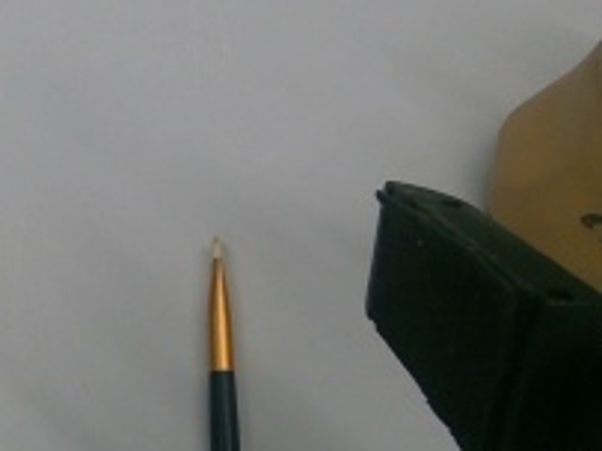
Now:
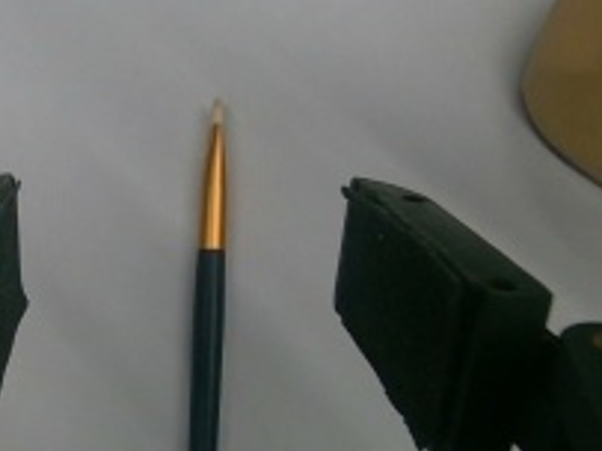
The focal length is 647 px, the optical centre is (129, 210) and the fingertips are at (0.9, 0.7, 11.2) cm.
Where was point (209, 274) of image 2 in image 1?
[220, 395]
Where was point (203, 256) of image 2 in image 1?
[214, 378]
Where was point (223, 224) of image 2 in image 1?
[231, 348]
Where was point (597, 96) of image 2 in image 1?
[548, 204]
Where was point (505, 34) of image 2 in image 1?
[463, 163]
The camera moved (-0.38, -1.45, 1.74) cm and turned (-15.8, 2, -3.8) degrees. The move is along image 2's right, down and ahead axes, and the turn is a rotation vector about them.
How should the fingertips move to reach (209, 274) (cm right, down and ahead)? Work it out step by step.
Match in image 1: (220, 395)
Lens distortion: small
Corrected for the turn = (220, 395) rotated by (15.8, -2, 3.8) degrees = (188, 216)
Disparity in y = 216 - 274 = -58 px
Pixels from centre = 216 - 210 = 6 px
Depth = (focal length · move down - pixels from centre · move ahead) / disparity = (647 · (-1.45) - 6 · 1.74) / (-58) = (-938.15 - 10.44) / (-58) = -948.59 / (-58) = 16.4 cm
Right of the camera = (x - centre x) · depth / focal length = (209 - 129) · 16.4 / 647 = 2.0 cm
Down from the camera = (y - centre y) · depth / focal length = (274 - 210) · 16.4 / 647 = 1.6 cm
Offset = (right, down, depth) - fingertips = (2.0, 1.6, 16.4) - (0.9, 0.7, 11.2) = (1.1, 0.9, 5.2) cm
Between the fingers? no
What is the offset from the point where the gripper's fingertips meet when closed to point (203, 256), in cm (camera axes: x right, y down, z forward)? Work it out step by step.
Match in image 1: (214, 378)
Lens distortion: small
Corrected for the turn = (214, 378) rotated by (15.8, -2, 3.8) degrees = (184, 200)
Disparity in y = 200 - 256 = -56 px
Pixels from centre = 200 - 210 = -10 px
Depth = (focal length · move down - pixels from centre · move ahead) / disparity = (647 · (-1.45) - (-10) · 1.74) / (-56) = (-938.15 - (-17.4)) / (-56) = -920.75 / (-56) = 16.4 cm
Right of the camera = (x - centre x) · depth / focal length = (203 - 129) · 16.4 / 647 = 1.9 cm
Down from the camera = (y - centre y) · depth / focal length = (256 - 210) · 16.4 / 647 = 1.2 cm
Offset = (right, down, depth) - fingertips = (1.9, 1.2, 16.4) - (0.9, 0.7, 11.2) = (1.0, 0.5, 5.2) cm
Between the fingers? no
